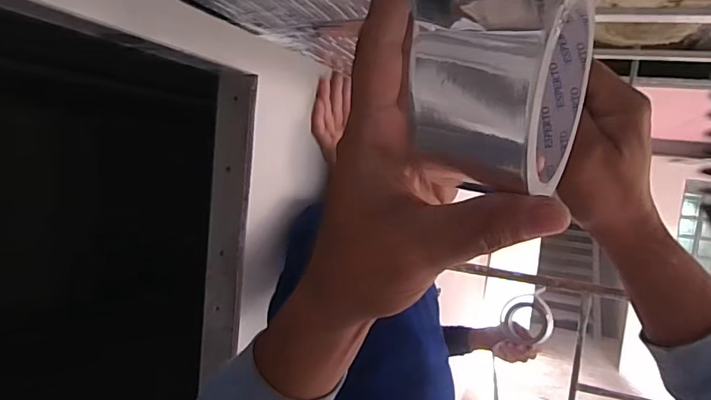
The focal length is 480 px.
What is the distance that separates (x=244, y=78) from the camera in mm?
828

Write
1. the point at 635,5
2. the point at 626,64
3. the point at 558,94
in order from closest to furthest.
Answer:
the point at 558,94, the point at 635,5, the point at 626,64

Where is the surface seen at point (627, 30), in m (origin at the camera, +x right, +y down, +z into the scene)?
(0.860, -0.535, 1.475)

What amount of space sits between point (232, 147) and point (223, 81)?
0.373 ft

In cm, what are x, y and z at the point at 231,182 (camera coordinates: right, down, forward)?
(-22.0, -3.1, 86.8)

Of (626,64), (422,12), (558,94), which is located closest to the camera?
(422,12)

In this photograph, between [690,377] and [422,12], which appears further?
[690,377]

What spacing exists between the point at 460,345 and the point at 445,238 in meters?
1.06

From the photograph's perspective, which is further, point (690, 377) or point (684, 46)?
point (684, 46)

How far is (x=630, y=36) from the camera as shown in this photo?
1490 mm

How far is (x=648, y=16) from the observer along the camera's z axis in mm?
1410

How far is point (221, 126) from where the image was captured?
85.5 cm

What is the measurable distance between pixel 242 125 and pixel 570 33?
703 mm

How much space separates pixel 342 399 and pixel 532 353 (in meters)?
0.45

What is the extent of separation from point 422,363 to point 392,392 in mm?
80

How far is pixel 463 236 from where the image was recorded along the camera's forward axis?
18.9 cm

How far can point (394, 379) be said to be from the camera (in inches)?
36.22

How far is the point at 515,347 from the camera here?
1092 mm

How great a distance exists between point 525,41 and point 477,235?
0.07 metres

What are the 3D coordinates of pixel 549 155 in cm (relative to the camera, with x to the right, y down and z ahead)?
(9.4, -2.1, 22.7)

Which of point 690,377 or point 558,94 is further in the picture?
point 690,377

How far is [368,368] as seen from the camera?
3.028ft

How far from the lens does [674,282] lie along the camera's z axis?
30.1 centimetres
